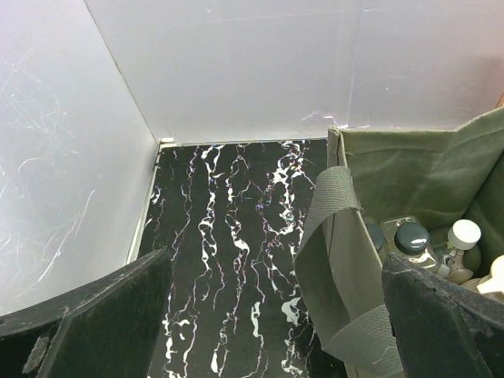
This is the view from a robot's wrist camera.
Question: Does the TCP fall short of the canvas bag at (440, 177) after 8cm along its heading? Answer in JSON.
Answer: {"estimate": true}

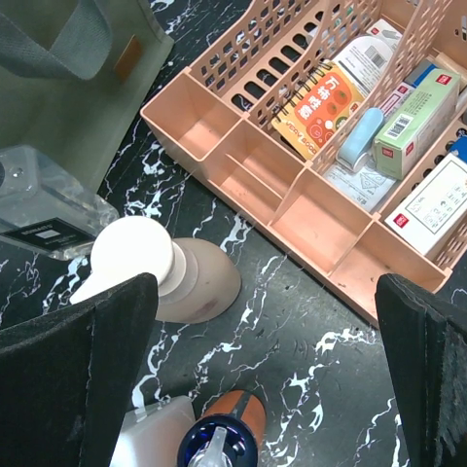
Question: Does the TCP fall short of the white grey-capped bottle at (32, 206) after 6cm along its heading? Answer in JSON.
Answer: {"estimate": true}

